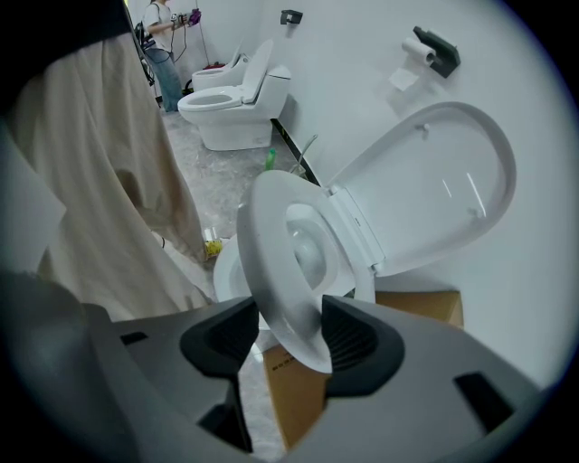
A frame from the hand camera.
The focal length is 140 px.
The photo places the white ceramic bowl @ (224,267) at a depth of 36.3 centimetres.
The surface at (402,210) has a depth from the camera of 34.1 centimetres.
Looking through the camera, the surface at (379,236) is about 42.1 centimetres away.
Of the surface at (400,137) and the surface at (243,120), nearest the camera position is the surface at (400,137).
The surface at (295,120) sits 94.0 centimetres from the camera.
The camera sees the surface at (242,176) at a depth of 94.2 centimetres.
